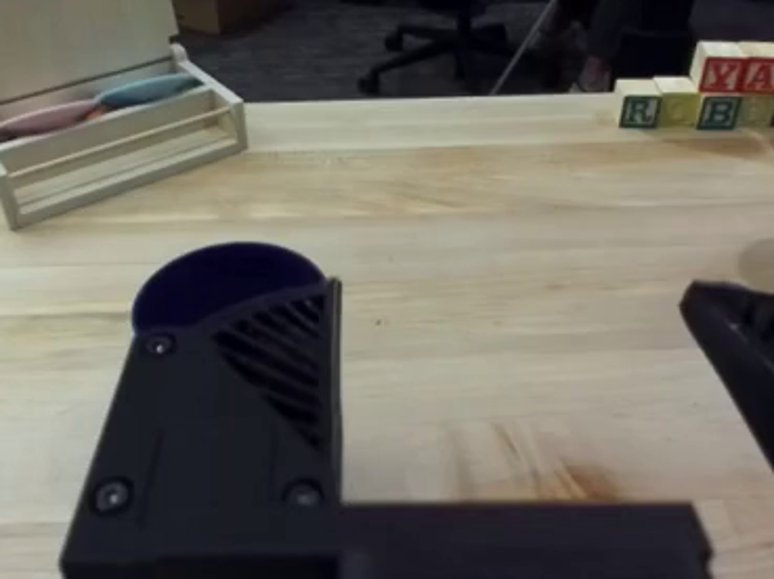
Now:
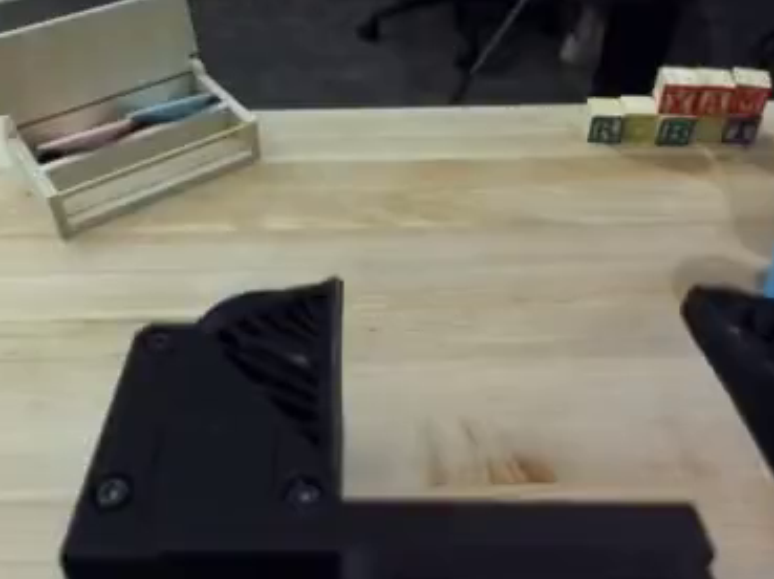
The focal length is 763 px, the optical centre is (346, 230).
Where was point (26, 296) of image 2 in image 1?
out of view
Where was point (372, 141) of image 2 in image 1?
[374, 127]
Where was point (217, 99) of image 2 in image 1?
[198, 82]
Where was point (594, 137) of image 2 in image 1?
[626, 121]
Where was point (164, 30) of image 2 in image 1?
[141, 8]
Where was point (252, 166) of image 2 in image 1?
[238, 156]
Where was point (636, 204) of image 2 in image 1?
[684, 185]
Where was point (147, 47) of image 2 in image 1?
[122, 29]
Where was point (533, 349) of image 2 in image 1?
[578, 341]
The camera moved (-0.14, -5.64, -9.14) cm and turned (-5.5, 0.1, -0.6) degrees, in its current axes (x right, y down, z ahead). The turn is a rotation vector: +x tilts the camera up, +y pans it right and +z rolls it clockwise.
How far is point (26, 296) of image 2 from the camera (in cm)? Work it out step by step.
Same point in image 1: out of view, so can't triangulate
Depth ≈ 54.4 cm
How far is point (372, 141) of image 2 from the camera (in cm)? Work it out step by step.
Same point in image 1: (374, 127)
Lens distortion: small
Without the rotation = (374, 127) rotated by (5.5, -0.1, 0.6) degrees = (375, 52)
Parallax in y = 52 - 141 = -89 px
Pixels from centre = 52 - 230 = -178 px
Depth = (focal length * move down - pixels from centre * move ahead) / parallax = (763 * (-5.64) - (-178) * (-9.14)) / (-89) = (-4303.32 - 1626.92) / (-89) = -5930.24 / (-89) = 66.6 cm
